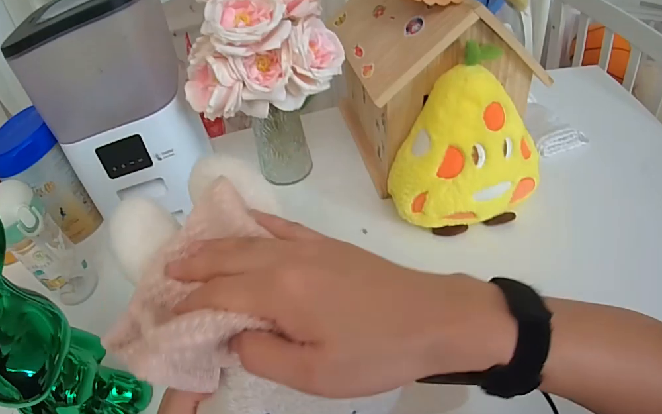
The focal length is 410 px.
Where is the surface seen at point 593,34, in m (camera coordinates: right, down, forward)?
(0.654, -0.428, 0.785)

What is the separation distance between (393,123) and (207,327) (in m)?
0.340

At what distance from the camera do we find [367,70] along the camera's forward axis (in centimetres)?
44.9

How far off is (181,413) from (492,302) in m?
0.204

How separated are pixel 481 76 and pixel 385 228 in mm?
215

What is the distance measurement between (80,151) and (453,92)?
1.414ft

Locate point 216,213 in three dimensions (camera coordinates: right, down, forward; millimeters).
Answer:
(-75, 4, 261)

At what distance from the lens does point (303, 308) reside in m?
0.179

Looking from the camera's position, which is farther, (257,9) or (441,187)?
(441,187)

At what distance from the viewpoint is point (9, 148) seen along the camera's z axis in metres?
0.390

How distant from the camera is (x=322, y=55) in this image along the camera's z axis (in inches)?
17.04

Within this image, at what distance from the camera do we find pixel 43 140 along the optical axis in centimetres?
41.5

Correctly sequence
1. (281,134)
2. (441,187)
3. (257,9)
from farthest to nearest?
1. (281,134)
2. (441,187)
3. (257,9)

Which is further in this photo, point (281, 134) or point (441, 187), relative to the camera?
point (281, 134)

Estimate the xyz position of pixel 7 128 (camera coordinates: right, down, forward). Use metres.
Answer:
(-0.437, -0.118, 0.423)

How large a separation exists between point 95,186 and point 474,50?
48.0 cm

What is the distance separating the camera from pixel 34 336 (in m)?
0.231

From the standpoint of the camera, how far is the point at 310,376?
17.1 centimetres

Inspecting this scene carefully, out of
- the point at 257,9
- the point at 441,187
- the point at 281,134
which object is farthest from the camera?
the point at 281,134

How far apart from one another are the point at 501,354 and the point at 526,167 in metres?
0.331

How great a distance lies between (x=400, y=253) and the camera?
1.528ft

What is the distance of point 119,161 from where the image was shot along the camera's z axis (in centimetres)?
44.4

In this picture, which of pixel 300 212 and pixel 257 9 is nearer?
pixel 257 9
